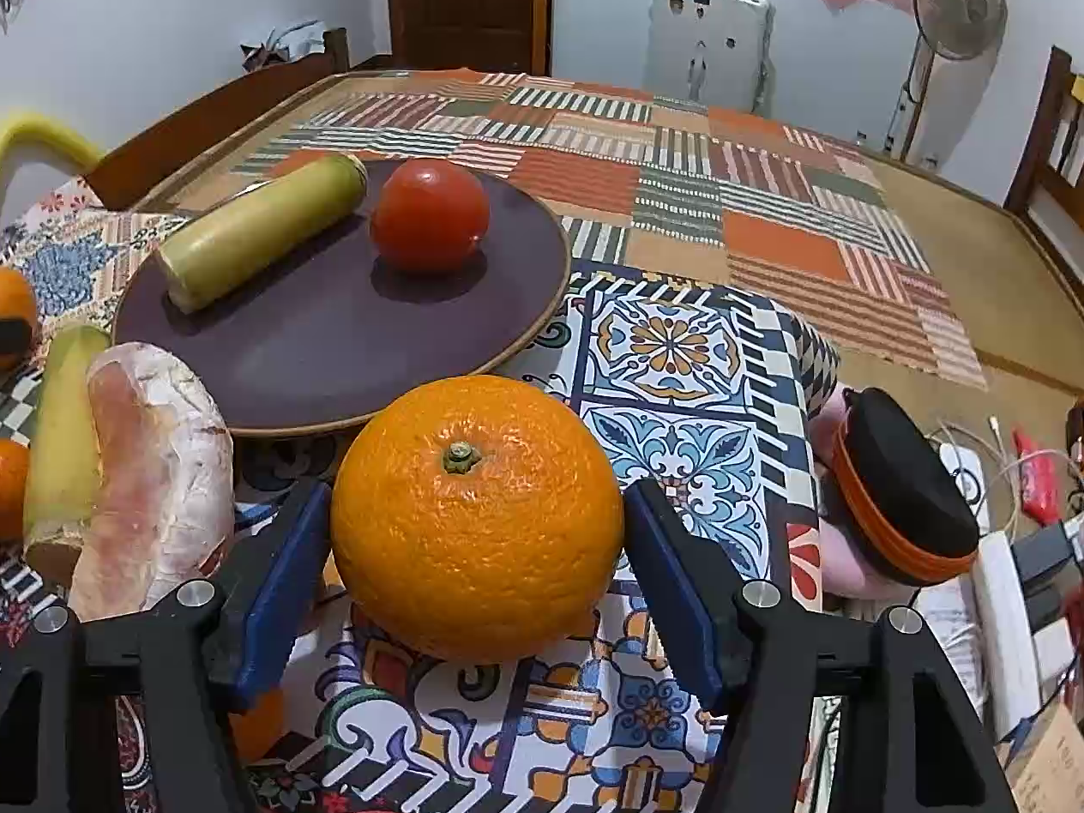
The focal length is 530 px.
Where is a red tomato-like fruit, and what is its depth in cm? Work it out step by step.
Location: (429, 221)
Endpoints: (410, 272), (452, 163)
Apparent span = √((452 - 410)² + (272 - 163)²) = 117 px
Actual span ≈ 4.7 cm
Depth = focal length · actual span / apparent span = 530 · 4.7 / 117 = 21.3 cm
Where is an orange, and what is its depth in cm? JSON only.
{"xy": [477, 503], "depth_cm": 9.3}
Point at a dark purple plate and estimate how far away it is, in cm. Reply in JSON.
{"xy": [315, 345], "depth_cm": 19.2}
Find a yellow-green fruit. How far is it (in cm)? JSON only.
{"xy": [62, 480], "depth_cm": 11.3}
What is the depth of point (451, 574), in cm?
8.9
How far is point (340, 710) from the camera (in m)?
0.11
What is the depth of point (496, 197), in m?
0.25
